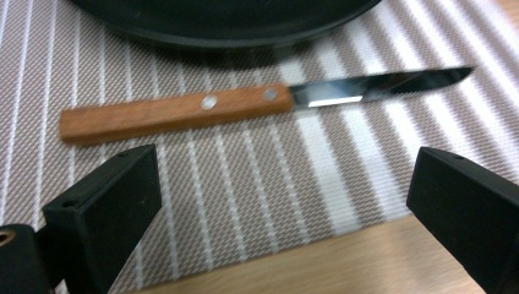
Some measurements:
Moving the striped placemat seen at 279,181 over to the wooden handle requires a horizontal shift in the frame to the left.
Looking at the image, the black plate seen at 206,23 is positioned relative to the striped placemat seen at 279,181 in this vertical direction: up.
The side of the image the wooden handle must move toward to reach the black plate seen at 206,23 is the right.
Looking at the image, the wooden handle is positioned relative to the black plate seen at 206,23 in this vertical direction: down.
